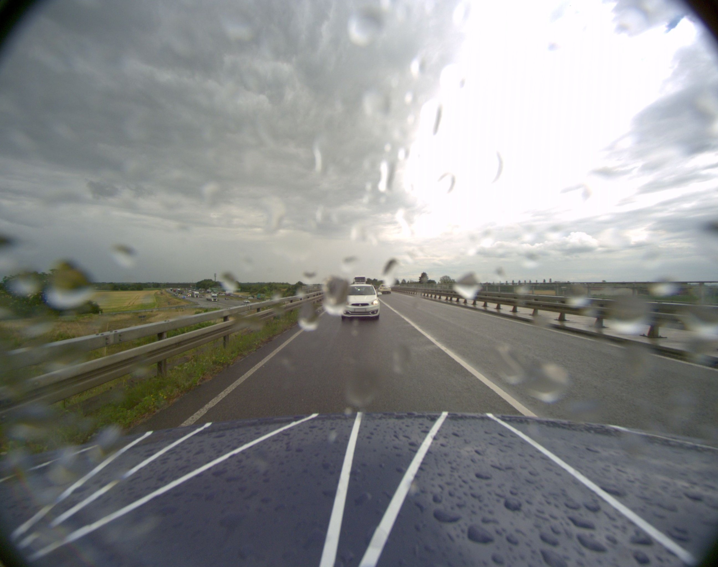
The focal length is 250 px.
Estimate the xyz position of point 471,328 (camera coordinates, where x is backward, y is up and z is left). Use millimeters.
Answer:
(-8822, -1474, -3898)

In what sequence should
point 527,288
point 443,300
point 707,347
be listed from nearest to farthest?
point 707,347, point 527,288, point 443,300

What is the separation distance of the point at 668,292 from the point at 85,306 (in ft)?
381

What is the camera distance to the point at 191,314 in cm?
7125

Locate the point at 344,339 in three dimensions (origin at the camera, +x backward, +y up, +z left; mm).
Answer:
(-7385, -1568, 458)

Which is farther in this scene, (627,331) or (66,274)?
(66,274)

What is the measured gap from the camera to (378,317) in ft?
37.0

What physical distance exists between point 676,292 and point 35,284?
111m

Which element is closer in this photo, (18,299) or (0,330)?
(0,330)

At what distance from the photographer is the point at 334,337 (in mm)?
7647

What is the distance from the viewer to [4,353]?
43.1 metres

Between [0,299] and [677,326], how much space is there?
113732 millimetres

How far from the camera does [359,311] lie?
1007cm

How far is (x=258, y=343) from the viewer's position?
22.0ft

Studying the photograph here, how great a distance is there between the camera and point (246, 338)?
26.9 feet

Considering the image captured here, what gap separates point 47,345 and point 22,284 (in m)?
41.1

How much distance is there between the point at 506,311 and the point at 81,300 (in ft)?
371

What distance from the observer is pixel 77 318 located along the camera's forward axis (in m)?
61.2

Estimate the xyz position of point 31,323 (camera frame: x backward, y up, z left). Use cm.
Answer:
(-5354, -790, 6979)

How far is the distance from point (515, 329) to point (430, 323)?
2.86 meters

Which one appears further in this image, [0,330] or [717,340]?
[0,330]

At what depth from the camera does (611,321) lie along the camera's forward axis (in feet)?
21.9

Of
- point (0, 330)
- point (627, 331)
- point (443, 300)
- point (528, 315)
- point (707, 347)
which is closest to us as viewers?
point (707, 347)
